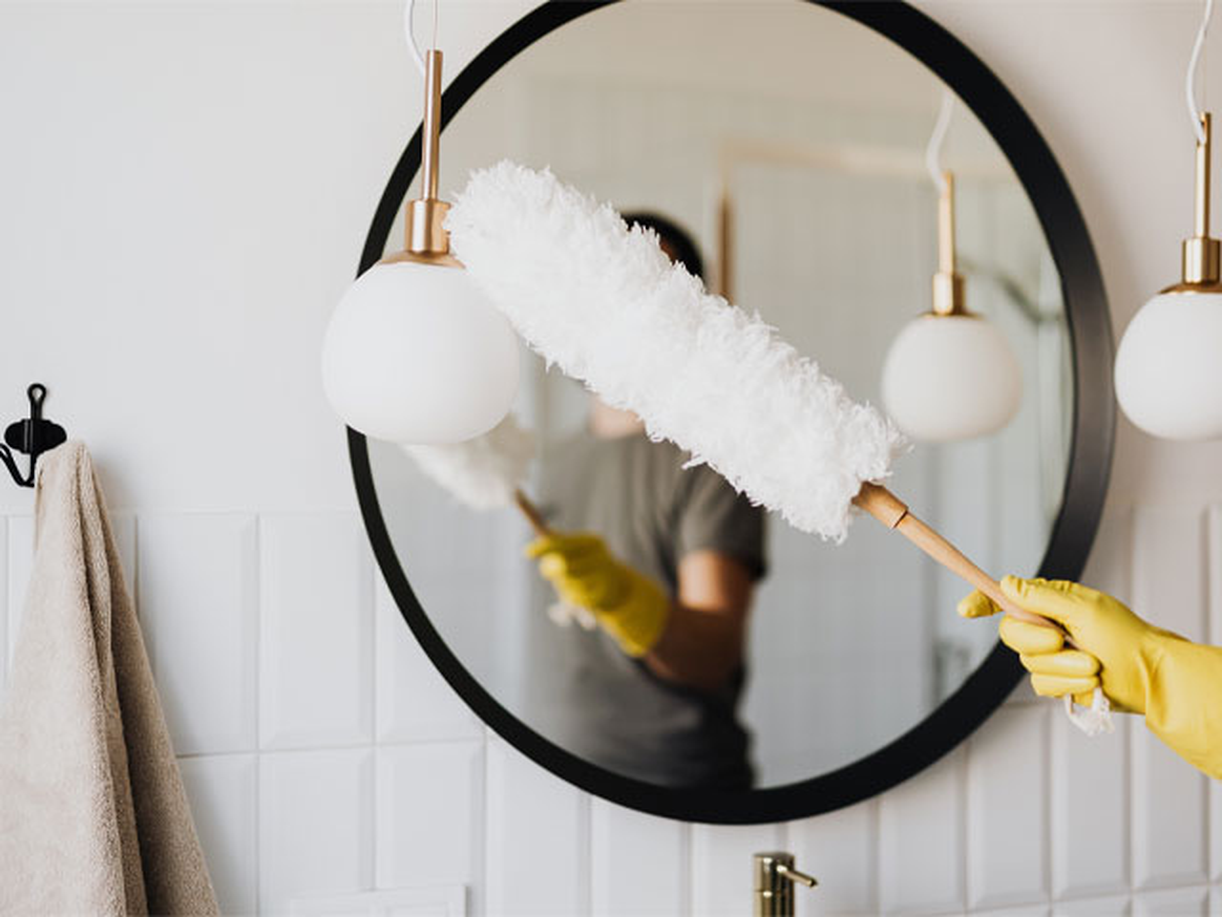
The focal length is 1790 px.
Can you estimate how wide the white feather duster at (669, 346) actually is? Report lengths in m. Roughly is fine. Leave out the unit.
0.1
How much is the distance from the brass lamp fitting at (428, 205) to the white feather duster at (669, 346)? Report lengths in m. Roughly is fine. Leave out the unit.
0.2
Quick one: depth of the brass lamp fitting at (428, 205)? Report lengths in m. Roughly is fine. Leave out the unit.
1.3
